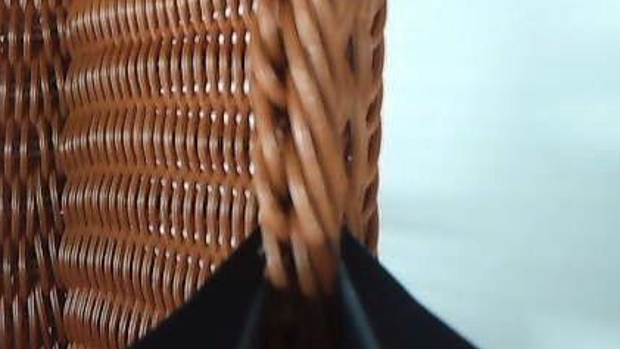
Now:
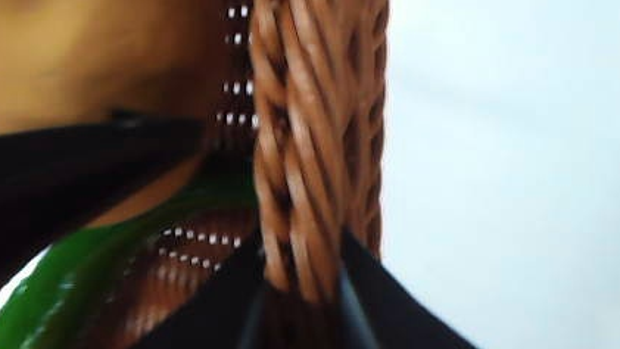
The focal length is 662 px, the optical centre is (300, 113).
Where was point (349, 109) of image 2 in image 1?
moved
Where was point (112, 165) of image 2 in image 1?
moved
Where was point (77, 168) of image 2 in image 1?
moved
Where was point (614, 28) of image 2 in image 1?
hidden
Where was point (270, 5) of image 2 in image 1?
moved
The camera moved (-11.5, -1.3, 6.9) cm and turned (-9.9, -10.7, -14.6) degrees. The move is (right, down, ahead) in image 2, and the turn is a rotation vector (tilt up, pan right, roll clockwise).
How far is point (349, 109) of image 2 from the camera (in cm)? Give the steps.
In image 1: it moved, so can't triangulate
Depth ≈ 11.6 cm
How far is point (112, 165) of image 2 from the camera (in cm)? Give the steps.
In image 1: it moved, so can't triangulate
Depth ≈ 12.7 cm
